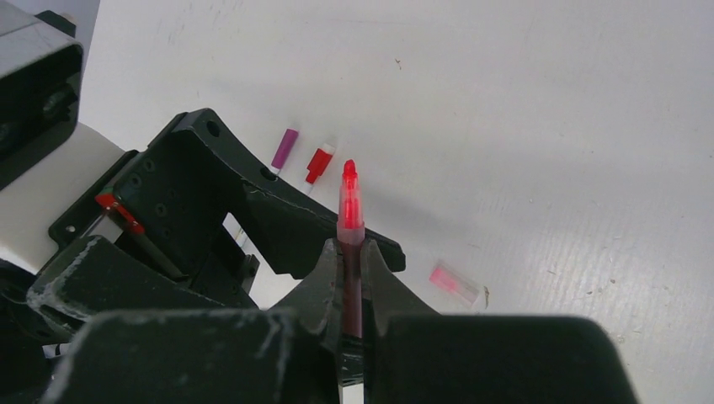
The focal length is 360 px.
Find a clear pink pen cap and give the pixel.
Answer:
(455, 284)

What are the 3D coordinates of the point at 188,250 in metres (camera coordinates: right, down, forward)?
(-0.072, 0.019, 0.154)

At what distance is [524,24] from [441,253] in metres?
0.194

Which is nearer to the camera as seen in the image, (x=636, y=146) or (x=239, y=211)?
(x=239, y=211)

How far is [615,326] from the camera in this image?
9.79 inches

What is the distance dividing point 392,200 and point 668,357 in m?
0.218

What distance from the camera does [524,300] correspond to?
27.3 cm

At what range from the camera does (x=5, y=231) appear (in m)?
0.108

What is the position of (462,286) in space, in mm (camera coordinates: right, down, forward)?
(84, 65, 291)

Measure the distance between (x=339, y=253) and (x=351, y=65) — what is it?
265 mm

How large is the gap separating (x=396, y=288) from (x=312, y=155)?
277 millimetres

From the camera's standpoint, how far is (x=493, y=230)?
0.285 meters

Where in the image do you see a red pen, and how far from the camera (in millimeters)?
[349, 203], 136 millimeters

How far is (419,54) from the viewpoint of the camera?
1.046ft

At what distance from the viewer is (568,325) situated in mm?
34

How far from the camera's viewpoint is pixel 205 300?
127 millimetres

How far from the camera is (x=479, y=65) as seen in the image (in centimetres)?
29.7

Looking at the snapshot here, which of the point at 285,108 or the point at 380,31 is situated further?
the point at 285,108
